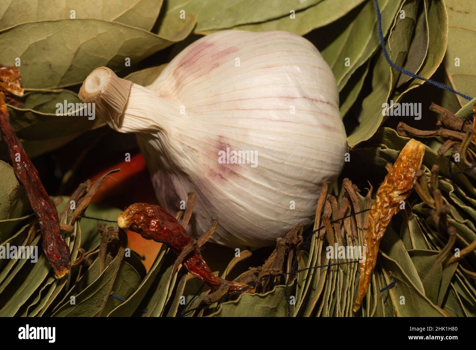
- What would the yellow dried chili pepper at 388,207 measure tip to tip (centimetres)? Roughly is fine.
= 5
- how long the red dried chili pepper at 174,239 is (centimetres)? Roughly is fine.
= 4
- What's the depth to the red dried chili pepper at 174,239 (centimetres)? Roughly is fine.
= 17
